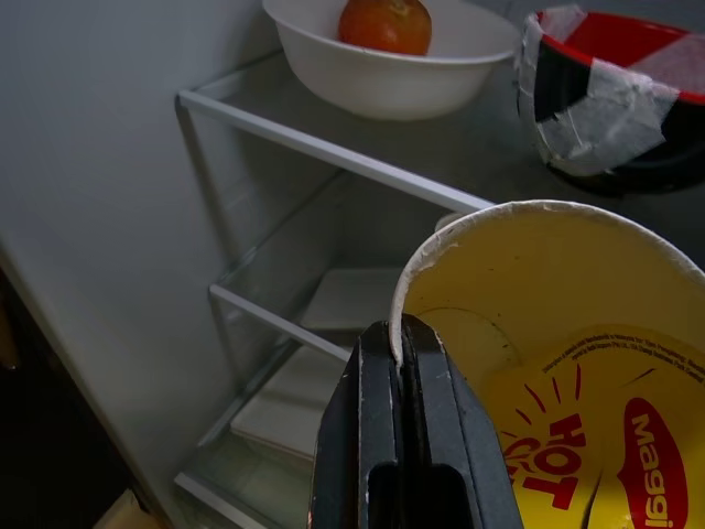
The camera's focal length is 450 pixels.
The camera sees the red-and-black taped bowl @ column 617, row 89 at a depth of 190 millimetres.
The camera sees the white bowl @ column 386, row 67 at a depth of 232 millimetres.
Relative to the camera, point column 155, row 241 sits at a depth of 327 millimetres.
From the look of it, point column 537, row 96 is 222 millimetres from the camera.
Looking through the camera, the yellow Maggi noodle cup @ column 551, row 331 is about 141 millimetres away.
Looking through the camera, point column 191, row 301 is about 395 millimetres away.
